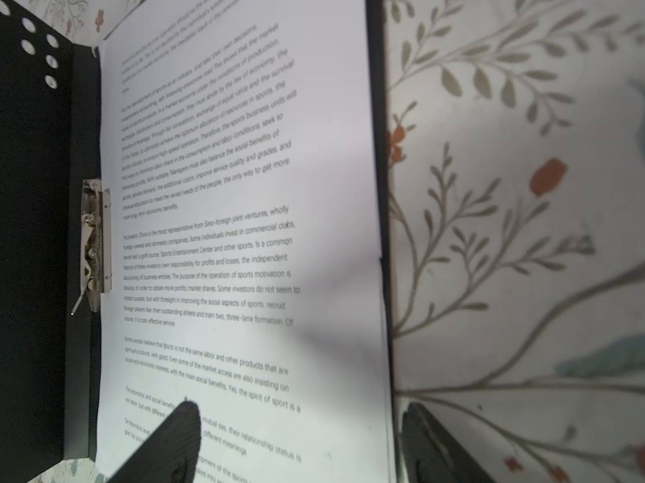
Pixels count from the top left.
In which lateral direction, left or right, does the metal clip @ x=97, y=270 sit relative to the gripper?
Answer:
left
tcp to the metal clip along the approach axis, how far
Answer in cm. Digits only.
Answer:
13
